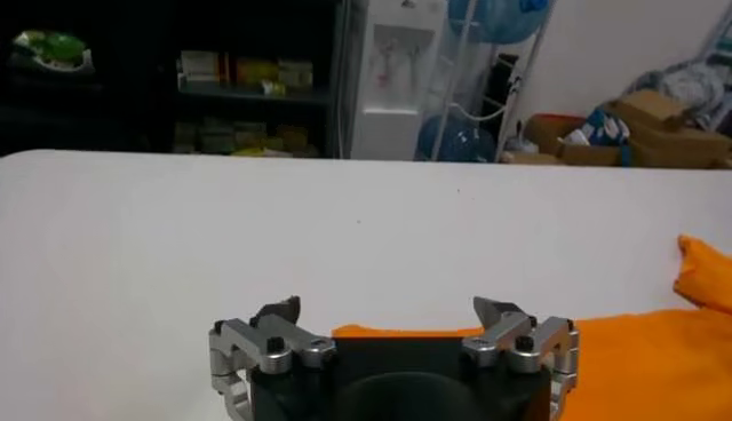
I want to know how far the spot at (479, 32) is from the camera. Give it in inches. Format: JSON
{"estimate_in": 56.6}

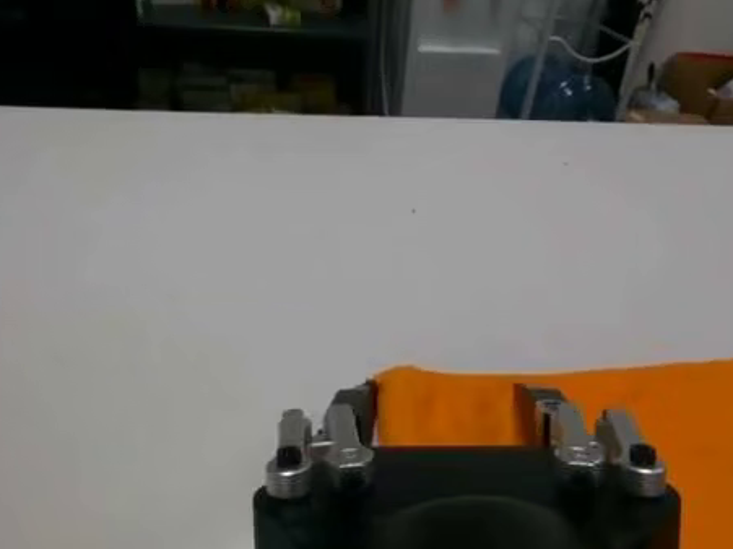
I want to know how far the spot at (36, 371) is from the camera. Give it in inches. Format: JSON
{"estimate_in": 9.2}

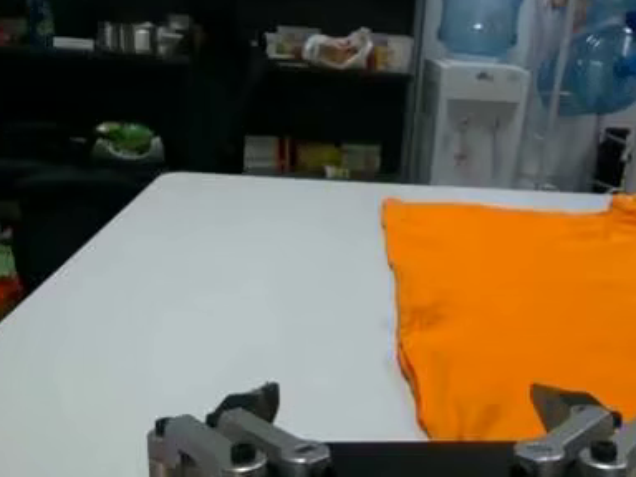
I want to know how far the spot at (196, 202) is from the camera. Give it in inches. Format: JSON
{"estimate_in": 27.0}

